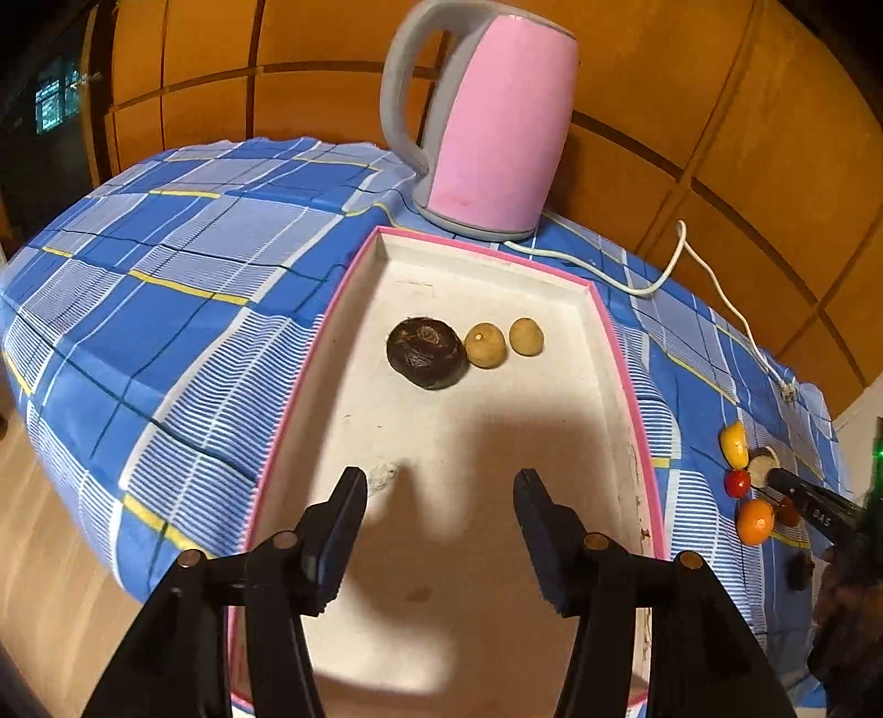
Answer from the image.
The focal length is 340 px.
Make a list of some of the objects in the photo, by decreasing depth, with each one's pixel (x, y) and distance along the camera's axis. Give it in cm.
- small yellow-brown round fruit: [526, 338]; 21.5 cm
- small yellow-brown round fruit: [484, 344]; 19.4 cm
- dark brown mushroom: [427, 352]; 17.7 cm
- white tray with pink rim: [439, 610]; 12.3 cm

